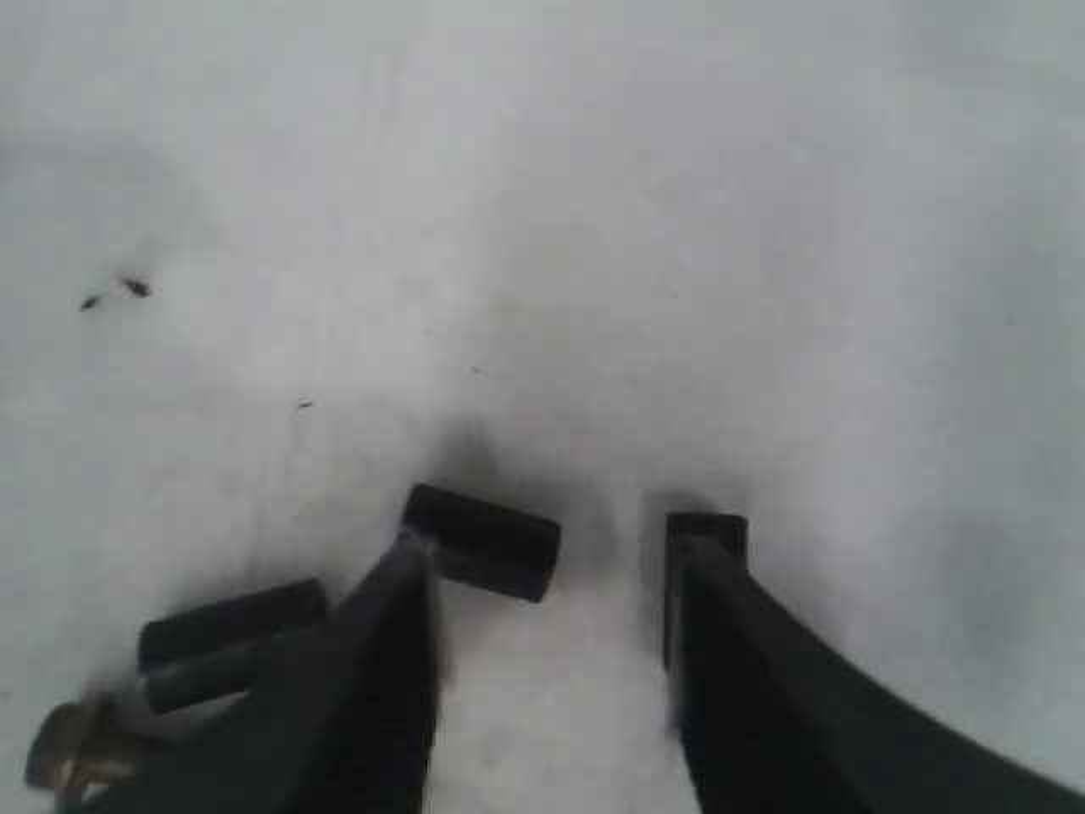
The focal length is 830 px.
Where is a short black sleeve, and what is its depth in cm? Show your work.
Position in the image: (484, 545)
Edges: (402, 521), (555, 565)
Size in the image = sqrt((555 - 402)^2 + (565 - 521)^2) = 159 px
Physical size ≈ 3.3 cm
Distance from the camera = focal length * physical size / size in the image = 830 * 3.3 / 159 = 17.2 cm
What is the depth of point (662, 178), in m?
0.216
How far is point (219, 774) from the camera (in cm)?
6.6
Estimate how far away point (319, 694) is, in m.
0.079
